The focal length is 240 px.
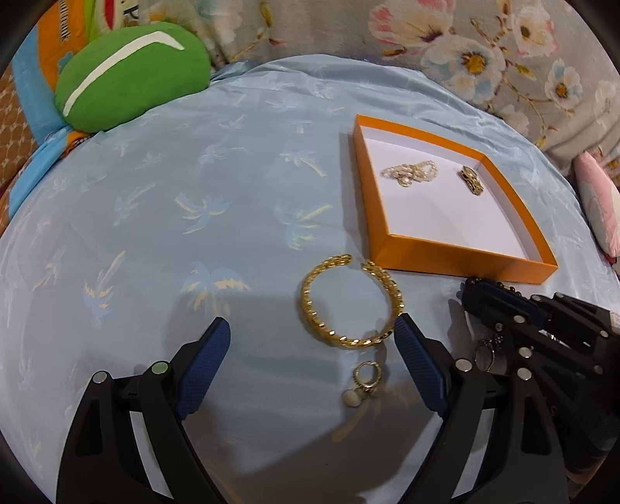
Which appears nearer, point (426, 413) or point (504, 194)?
point (426, 413)

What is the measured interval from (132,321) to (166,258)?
1.95 inches

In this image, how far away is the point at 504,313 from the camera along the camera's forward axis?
0.358ft

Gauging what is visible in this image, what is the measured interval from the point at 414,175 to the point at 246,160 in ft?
0.564

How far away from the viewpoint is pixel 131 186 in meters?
0.183

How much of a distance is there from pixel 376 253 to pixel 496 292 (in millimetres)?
87

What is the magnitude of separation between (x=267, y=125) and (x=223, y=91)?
16.6cm

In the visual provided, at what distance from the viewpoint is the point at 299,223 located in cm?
17.1

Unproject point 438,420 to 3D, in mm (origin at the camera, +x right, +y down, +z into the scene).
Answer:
(72, 94, 94)

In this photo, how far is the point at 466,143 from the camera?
13.36 inches

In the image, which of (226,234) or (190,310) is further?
(226,234)

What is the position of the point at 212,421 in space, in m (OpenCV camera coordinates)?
(-0.048, 0.083, 0.088)

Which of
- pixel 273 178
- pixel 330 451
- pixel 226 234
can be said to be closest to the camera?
pixel 330 451

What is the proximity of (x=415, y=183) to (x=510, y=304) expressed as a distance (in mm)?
160

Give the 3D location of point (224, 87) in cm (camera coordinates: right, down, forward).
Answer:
(-15.6, -29.8, 33.6)

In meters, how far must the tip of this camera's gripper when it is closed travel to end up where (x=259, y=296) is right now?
0.030

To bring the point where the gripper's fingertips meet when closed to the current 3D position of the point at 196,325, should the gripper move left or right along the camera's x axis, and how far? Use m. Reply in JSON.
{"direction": "left", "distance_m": 0.063}

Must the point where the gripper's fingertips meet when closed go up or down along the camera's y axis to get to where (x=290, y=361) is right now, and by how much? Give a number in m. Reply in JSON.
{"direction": "down", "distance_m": 0.021}

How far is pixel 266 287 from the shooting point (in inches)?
5.40

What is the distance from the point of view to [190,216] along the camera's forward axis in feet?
0.543

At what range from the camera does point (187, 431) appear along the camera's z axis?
0.082 meters

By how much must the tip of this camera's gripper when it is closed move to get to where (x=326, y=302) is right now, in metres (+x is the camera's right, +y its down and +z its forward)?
(0.010, -0.006, 0.005)

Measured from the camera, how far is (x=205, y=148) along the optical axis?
8.97 inches

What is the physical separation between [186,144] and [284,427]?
0.287 m

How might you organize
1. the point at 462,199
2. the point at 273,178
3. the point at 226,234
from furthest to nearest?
the point at 462,199, the point at 273,178, the point at 226,234

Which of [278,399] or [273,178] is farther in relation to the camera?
[273,178]

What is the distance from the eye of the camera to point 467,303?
137 millimetres
